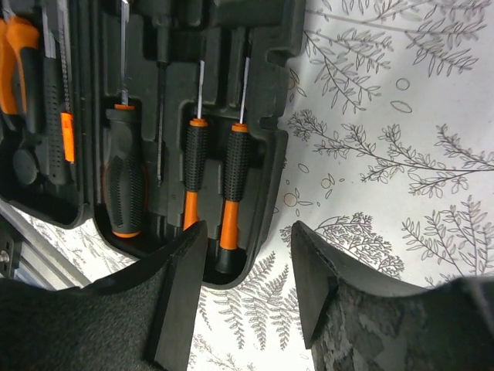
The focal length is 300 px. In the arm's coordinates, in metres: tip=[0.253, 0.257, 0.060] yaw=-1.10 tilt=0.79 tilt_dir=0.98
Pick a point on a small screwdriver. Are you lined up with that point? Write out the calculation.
Small screwdriver: pixel (239, 141)
Spot straight below the gripper: (275, 209)
Error right in the picture ≈ -0.020 m
Error up in the picture ≈ 0.040 m
Picture right, in the arm's axes = (cos(yaw), sin(yaw)) = (cos(-1.10), sin(-1.10)) = (0.454, -0.891)
Picture up, in the arm's axes = (-sin(yaw), cos(yaw)) = (0.891, 0.454)
Move = error right · picture right + error up · picture up = -0.020 · (0.454, -0.891) + 0.040 · (0.891, 0.454) = (0.027, 0.036) m
Target = tip + move = (0.253, 0.257) + (0.027, 0.036) = (0.280, 0.293) m
Distance to move = √(0.027² + 0.036²) = 0.045 m
Lined up (within 0.02 m)? 0.045 ≥ 0.02, so no
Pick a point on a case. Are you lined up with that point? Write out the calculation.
Case: pixel (210, 31)
Spot straight below the gripper: (275, 209)
Error right in the picture ≈ -0.037 m
Error up in the picture ≈ 0.101 m
Picture right, in the arm's axes = (cos(yaw), sin(yaw)) = (cos(-1.10), sin(-1.10)) = (0.454, -0.891)
Picture up, in the arm's axes = (-sin(yaw), cos(yaw)) = (0.891, 0.454)
Move = error right · picture right + error up · picture up = -0.037 · (0.454, -0.891) + 0.101 · (0.891, 0.454) = (0.073, 0.079) m
Target = tip + move = (0.253, 0.257) + (0.073, 0.079) = (0.326, 0.336) m
Distance to move = √(0.073² + 0.079²) = 0.108 m
Lined up (within 0.02 m)? 0.108 ≥ 0.02, so no
